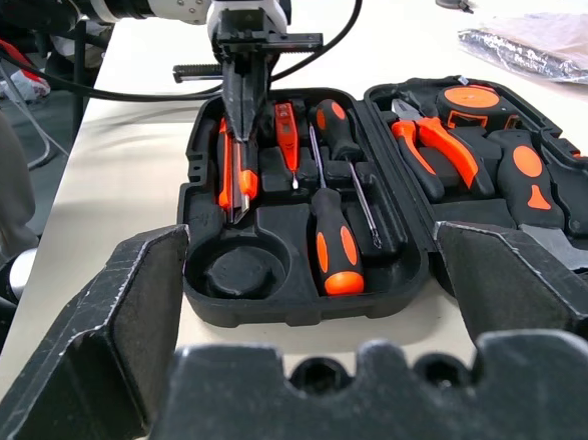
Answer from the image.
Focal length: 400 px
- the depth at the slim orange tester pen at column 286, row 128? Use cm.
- 33.7 cm
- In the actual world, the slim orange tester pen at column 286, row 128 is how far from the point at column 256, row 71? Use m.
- 0.055 m
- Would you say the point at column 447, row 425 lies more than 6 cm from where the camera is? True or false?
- false
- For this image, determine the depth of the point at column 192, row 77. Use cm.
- 33.0 cm
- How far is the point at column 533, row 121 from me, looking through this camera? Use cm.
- 34.0 cm
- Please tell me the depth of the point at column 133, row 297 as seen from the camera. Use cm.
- 6.4 cm
